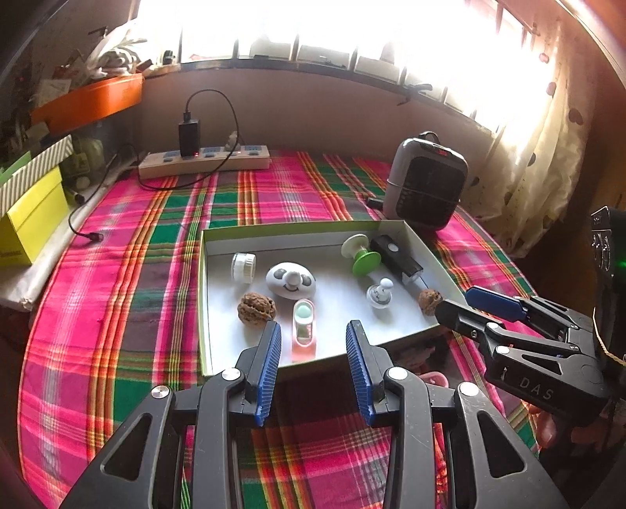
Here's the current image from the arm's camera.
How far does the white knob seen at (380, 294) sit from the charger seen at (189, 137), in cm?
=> ~40.2 cm
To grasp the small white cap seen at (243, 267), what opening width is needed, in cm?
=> Around 2.2 cm, I'd say.
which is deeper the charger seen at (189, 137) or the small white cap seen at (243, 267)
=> It would be the charger.
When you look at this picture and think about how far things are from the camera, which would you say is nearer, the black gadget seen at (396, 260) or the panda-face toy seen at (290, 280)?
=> That's the panda-face toy.
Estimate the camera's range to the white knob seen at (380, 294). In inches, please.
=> It's about 8.5 in away.
